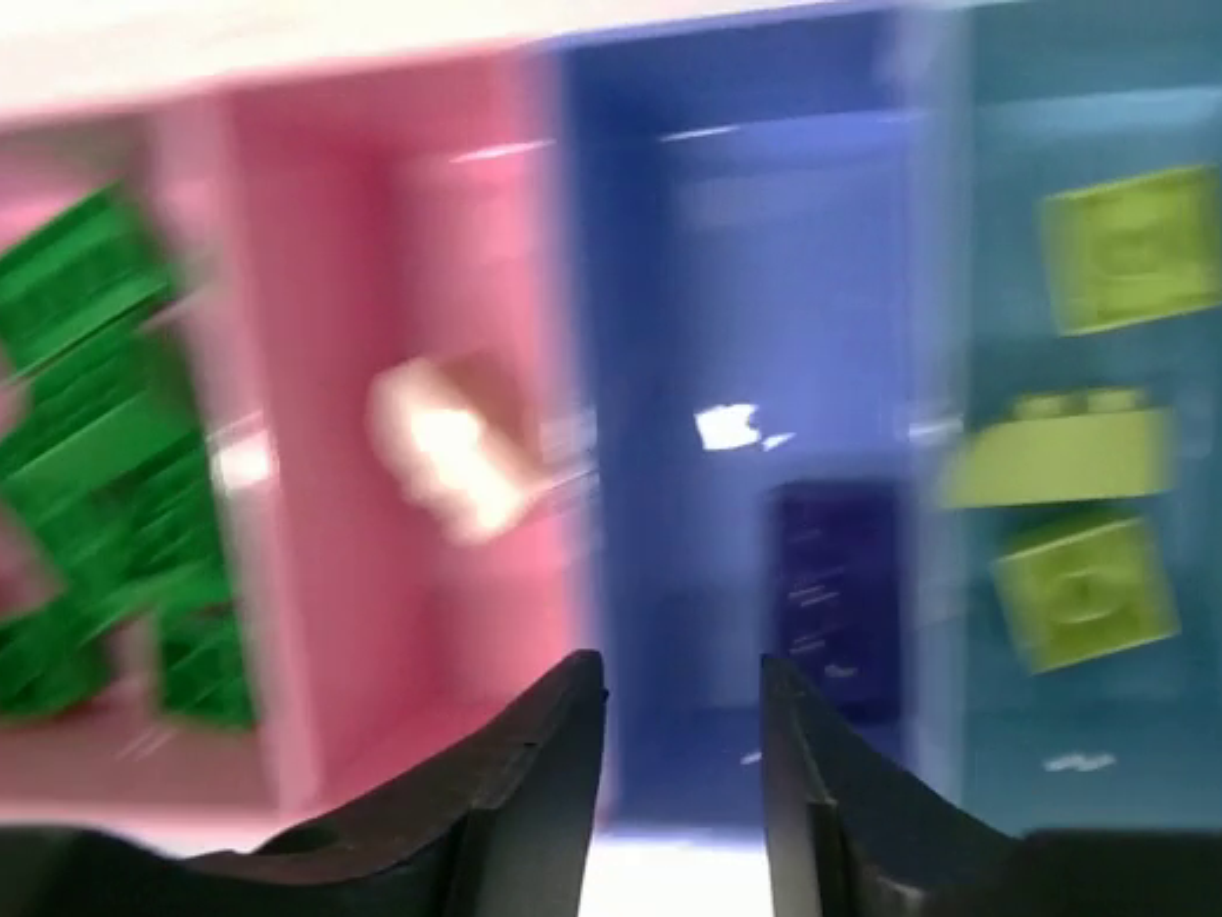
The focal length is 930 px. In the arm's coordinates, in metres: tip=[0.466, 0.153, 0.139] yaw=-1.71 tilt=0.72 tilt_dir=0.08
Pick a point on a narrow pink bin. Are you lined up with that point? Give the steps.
Narrow pink bin: at (351, 217)
Going straight down, the gripper lands at: (769, 563)
Offset right in the image ≈ -0.103 m
Offset up in the image ≈ 0.090 m
Image right, in the arm's axes = (cos(yaw), sin(yaw)) = (cos(-1.71), sin(-1.71)) = (-0.139, -0.990)
Image up, in the arm's axes = (-sin(yaw), cos(yaw)) = (0.990, -0.139)
Move = offset right · image right + offset up · image up = -0.103 · (-0.139, -0.990) + 0.090 · (0.990, -0.139) = (0.103, 0.089) m
Target = tip + move = (0.466, 0.153) + (0.103, 0.089) = (0.569, 0.242) m
Length of the move = √(0.103² + 0.089²) = 0.136 m
Lined up (within 0.02 m)? 0.136 ≥ 0.02, so no
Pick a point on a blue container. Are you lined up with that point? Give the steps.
Blue container: at (736, 154)
Going straight down, the gripper lands at: (769, 563)
Offset right in the image ≈ -0.010 m
Offset up in the image ≈ 0.107 m
Image right, in the arm's axes = (cos(yaw), sin(yaw)) = (cos(-1.71), sin(-1.71)) = (-0.139, -0.990)
Image up, in the arm's axes = (-sin(yaw), cos(yaw)) = (0.990, -0.139)
Move = offset right · image right + offset up · image up = -0.010 · (-0.139, -0.990) + 0.107 · (0.990, -0.139) = (0.107, -0.005) m
Target = tip + move = (0.466, 0.153) + (0.107, -0.005) = (0.573, 0.148) m
Length of the move = √(0.107² + (-0.005)²) = 0.107 m
Lined up (within 0.02 m)? 0.107 ≥ 0.02, so no
